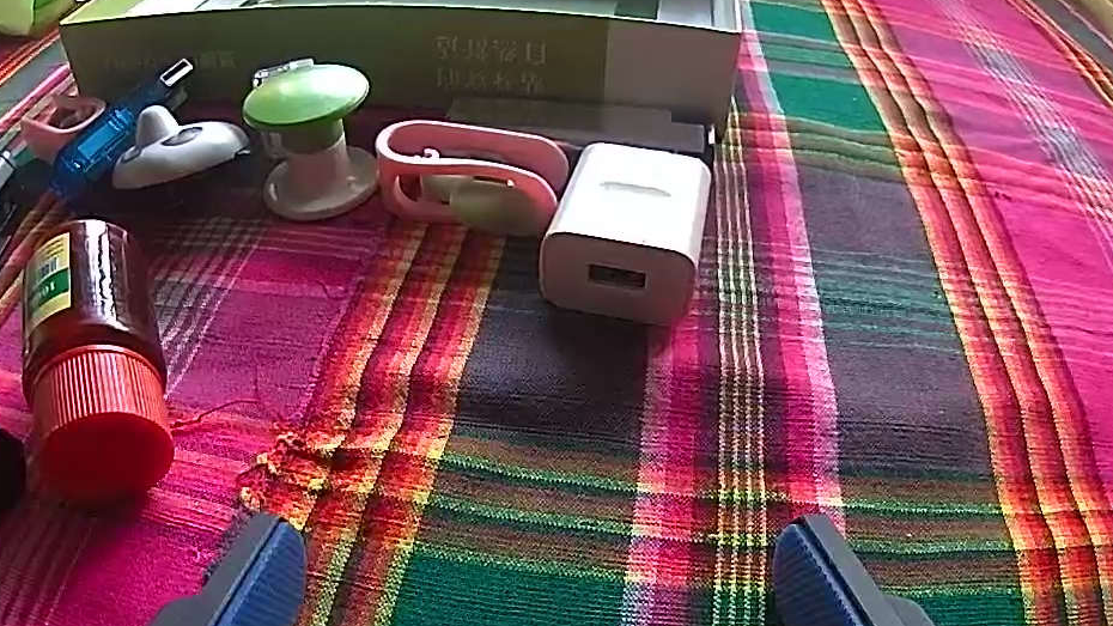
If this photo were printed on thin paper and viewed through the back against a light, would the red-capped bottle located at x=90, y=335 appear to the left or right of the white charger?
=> right
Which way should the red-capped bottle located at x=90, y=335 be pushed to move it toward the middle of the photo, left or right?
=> right
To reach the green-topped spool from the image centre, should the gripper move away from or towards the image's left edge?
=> towards
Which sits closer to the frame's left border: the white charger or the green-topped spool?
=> the green-topped spool
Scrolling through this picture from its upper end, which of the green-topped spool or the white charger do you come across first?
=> the green-topped spool
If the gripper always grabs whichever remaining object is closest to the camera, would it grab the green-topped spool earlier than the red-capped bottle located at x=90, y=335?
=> no
